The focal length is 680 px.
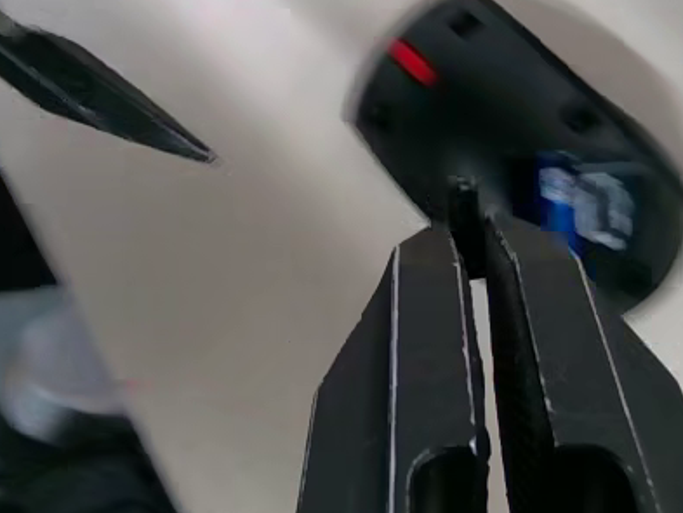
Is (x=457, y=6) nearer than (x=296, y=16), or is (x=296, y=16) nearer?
(x=457, y=6)

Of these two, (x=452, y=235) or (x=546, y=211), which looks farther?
(x=546, y=211)

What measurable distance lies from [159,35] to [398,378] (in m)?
0.26

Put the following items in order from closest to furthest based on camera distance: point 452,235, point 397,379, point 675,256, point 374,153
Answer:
point 397,379
point 452,235
point 675,256
point 374,153

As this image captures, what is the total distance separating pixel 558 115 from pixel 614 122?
0.01 meters

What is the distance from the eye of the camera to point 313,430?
2.53 inches

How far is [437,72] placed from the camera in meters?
0.19

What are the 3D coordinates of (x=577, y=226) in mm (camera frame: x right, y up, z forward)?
(59, 7, 164)

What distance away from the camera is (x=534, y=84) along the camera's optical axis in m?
0.17

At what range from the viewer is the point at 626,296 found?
164 millimetres

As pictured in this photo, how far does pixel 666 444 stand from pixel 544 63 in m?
0.14

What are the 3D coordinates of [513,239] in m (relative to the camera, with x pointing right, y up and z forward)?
(0.021, 0.002, 0.082)

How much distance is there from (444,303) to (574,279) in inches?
0.59

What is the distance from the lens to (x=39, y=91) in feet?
0.56

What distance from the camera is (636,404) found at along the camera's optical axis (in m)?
0.06

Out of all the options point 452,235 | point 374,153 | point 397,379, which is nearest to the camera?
point 397,379

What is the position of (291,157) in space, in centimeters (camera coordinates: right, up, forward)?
(-1.8, 3.6, 24.4)

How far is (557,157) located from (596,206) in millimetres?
16

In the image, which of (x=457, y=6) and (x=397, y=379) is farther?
(x=457, y=6)

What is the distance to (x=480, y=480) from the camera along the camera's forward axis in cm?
6.2

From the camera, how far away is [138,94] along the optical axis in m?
0.17

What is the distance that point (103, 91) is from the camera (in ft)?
0.56

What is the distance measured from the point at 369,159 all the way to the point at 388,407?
171 mm
